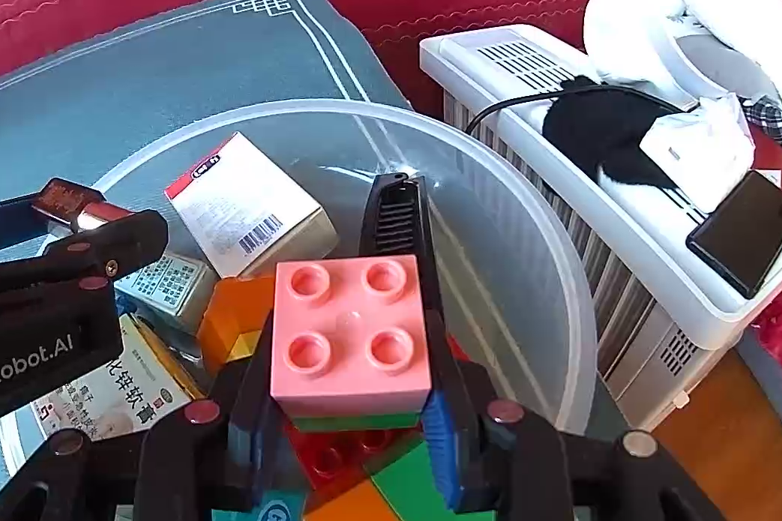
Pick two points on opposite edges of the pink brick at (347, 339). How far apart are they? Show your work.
Real size ≈ 3.5 cm
Opposite edges: (341, 258), (353, 418)
Apparent size = √((353 - 341)² + (418 - 258)²) = 160 px
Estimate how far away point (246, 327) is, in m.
0.134
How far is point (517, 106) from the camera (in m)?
0.477
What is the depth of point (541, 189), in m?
0.462
